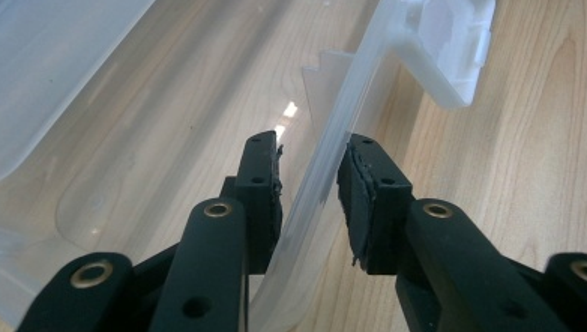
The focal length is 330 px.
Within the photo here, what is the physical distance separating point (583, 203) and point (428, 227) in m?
0.148

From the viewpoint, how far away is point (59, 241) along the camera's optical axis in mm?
192

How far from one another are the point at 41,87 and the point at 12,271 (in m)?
0.143

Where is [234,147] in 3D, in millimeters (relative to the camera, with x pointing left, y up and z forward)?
(37, 11, 206)

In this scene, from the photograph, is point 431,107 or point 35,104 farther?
point 35,104

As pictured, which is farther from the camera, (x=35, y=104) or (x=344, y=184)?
(x=35, y=104)

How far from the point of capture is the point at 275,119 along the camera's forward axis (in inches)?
8.34

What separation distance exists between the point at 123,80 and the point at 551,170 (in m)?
0.283

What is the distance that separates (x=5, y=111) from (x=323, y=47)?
24.5 cm

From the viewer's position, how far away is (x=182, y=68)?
0.241 metres

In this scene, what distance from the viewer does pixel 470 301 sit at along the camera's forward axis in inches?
2.02

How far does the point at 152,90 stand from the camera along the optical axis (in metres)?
0.236

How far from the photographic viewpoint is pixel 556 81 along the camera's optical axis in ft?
0.642

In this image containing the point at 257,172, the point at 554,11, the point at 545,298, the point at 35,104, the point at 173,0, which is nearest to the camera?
the point at 545,298

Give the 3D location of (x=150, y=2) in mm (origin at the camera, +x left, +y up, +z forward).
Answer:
(128, 147, 287)

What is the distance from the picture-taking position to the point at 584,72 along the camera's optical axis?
0.642 feet

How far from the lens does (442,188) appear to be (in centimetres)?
17.6

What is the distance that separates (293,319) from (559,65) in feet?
0.708

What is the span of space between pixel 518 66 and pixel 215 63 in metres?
0.201

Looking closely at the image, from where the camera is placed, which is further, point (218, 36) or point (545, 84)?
point (218, 36)

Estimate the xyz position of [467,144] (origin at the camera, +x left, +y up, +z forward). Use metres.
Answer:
(-0.099, 0.012, 0.186)

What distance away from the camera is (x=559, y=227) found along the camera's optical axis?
0.159 meters

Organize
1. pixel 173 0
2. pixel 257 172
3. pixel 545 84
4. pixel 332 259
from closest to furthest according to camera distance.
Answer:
1. pixel 257 172
2. pixel 332 259
3. pixel 545 84
4. pixel 173 0
